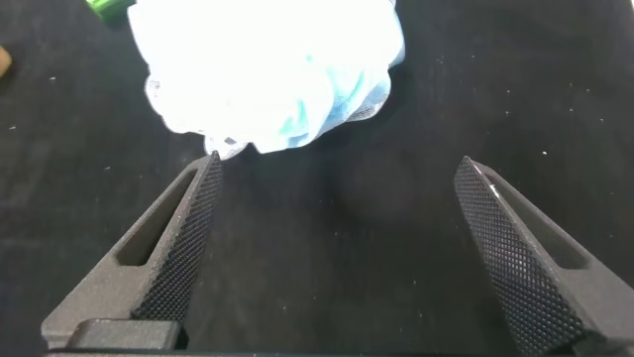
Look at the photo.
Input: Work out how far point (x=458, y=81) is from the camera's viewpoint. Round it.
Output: 0.24 meters
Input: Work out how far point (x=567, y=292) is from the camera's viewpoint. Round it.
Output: 0.07 meters
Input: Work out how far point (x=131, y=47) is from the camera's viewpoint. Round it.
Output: 0.25 meters
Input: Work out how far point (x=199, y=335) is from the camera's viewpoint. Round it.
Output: 0.18 meters
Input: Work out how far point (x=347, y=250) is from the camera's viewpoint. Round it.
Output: 0.19 meters
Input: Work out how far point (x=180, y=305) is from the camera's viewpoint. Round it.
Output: 0.09 meters
